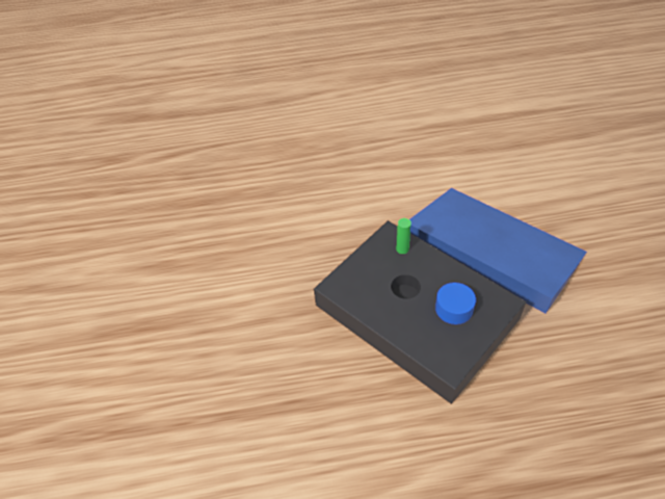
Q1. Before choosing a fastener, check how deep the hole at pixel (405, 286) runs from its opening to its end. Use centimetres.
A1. 1.1 cm.

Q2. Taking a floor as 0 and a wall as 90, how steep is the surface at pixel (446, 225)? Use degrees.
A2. 15°.

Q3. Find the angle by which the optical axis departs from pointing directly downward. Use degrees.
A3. 40°.

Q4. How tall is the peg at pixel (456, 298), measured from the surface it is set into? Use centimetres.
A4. 1.1 cm.

